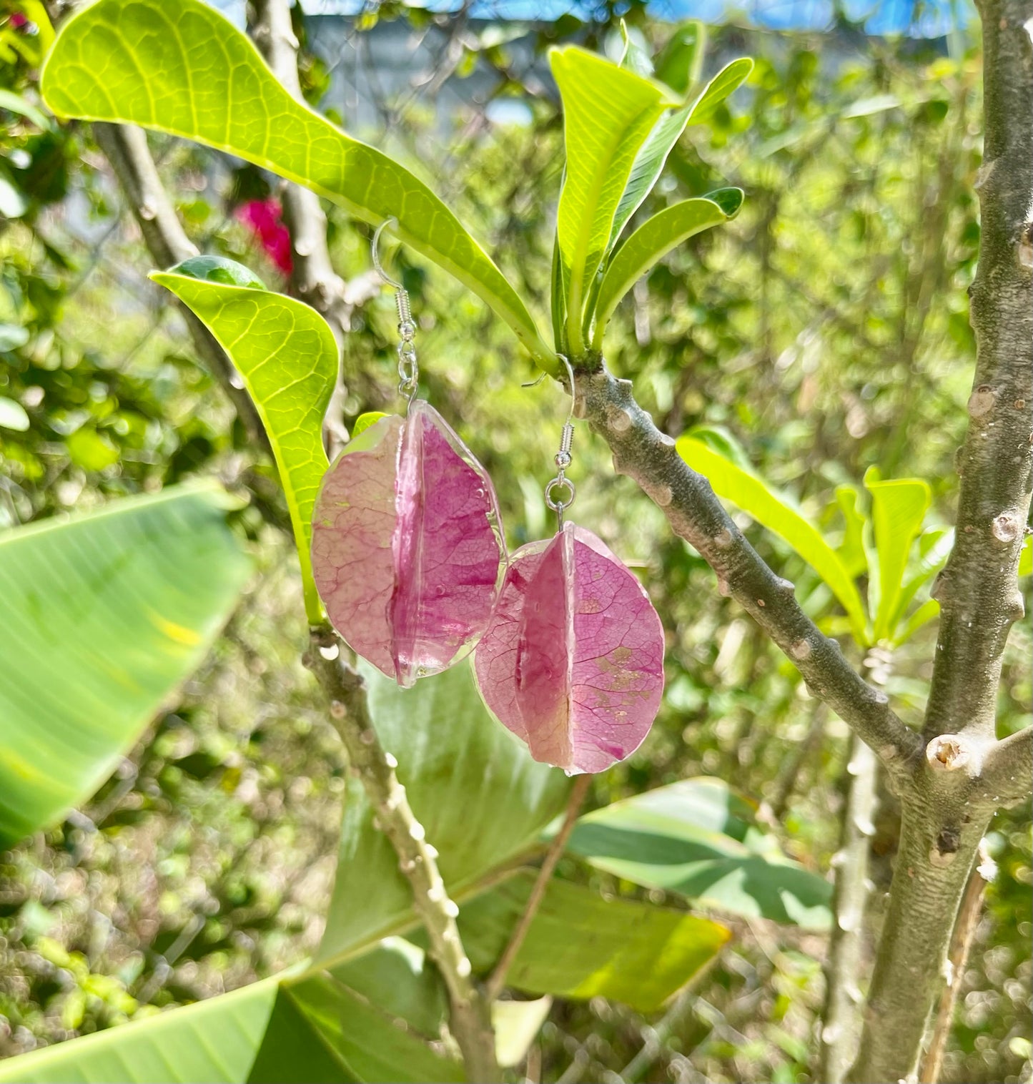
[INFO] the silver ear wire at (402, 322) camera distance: 8.6 in
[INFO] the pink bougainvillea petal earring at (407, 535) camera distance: 8.1 in
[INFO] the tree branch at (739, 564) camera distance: 8.7 in
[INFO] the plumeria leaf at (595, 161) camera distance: 7.8 in
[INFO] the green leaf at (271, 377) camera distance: 8.4 in
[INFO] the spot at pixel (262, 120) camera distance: 7.6 in
